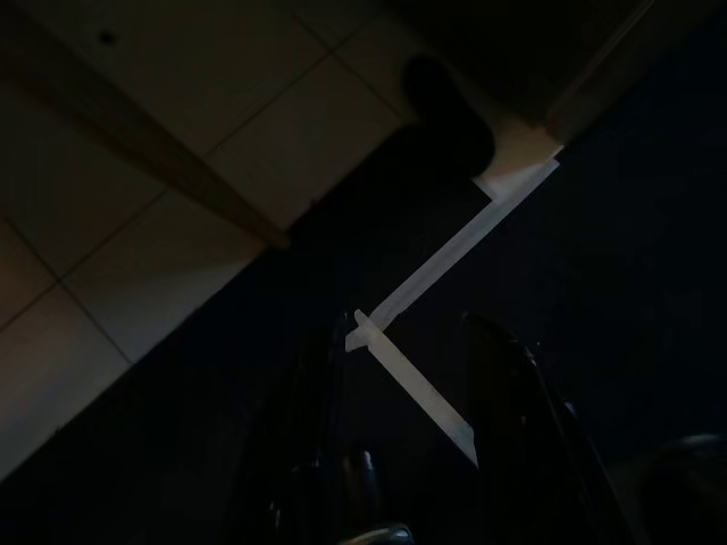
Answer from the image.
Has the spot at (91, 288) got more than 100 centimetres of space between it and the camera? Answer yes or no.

no

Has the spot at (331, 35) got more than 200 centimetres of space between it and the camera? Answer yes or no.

no

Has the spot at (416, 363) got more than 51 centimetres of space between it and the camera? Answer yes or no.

yes

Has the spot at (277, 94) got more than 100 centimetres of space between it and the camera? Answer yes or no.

no

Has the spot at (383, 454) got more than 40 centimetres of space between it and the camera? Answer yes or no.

yes

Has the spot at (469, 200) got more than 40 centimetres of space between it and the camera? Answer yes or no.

yes

